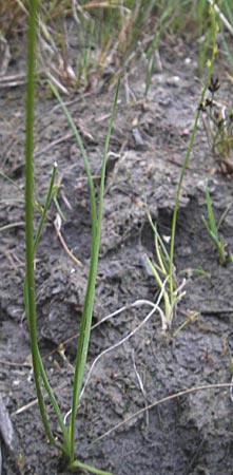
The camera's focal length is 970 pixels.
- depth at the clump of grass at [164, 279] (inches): 21.4
